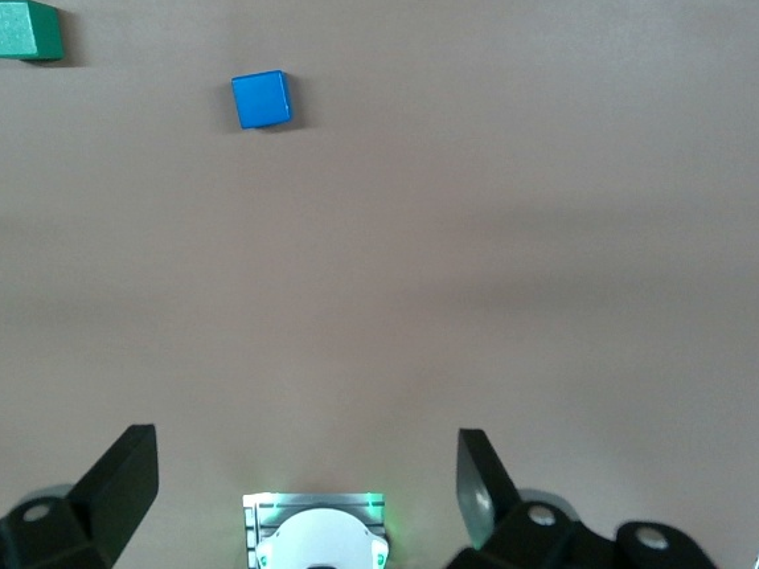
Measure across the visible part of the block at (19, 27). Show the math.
Actual size: about 5.1 cm
Endpoints: (19, 0), (19, 58)
Apparent size = 58 - 0 = 58 px
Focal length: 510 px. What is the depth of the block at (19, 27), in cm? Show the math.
Depth = focal length * actual size / apparent size = 510 * 5.1 / 58 = 44.8 cm
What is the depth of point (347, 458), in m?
0.69
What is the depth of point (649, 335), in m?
0.64
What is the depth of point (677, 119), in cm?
56.2
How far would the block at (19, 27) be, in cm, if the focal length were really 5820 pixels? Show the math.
Depth = focal length * actual size / apparent size = 5820 * 5.1 / 58 = 511.8 cm
